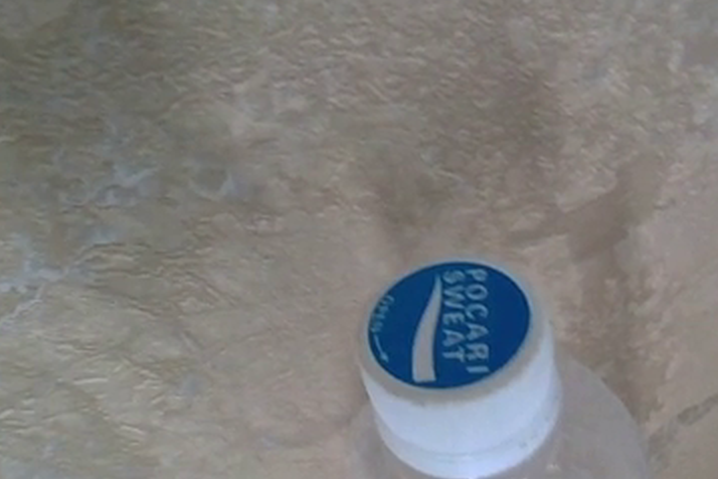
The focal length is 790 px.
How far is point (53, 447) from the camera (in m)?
0.131
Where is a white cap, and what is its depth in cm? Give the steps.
Position in the image: (459, 345)
Endpoints: (434, 263), (487, 476)
Apparent size = √((487 − 434)² + (476 − 263)²) = 219 px
Actual size ≈ 3.4 cm
Depth = focal length × actual size ÷ apparent size = 790 × 3.4 ÷ 219 = 12.3 cm
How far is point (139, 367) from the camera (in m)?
0.132
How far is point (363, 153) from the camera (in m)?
0.131
